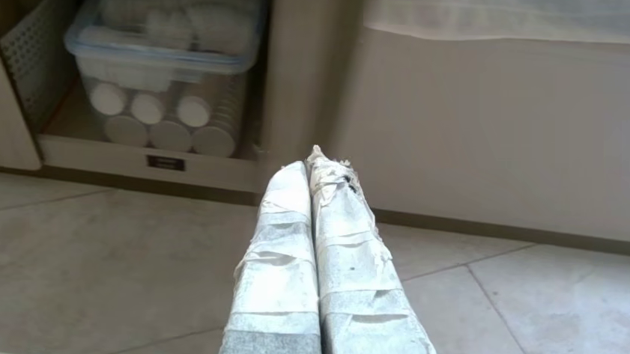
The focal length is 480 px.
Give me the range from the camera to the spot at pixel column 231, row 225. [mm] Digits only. 911
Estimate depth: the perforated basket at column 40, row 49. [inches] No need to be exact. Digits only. 34
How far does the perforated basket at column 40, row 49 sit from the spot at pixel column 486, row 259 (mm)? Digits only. 930
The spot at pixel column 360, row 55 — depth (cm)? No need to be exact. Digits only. 69
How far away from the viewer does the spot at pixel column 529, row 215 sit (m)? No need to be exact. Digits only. 0.93
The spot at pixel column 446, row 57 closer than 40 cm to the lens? nope
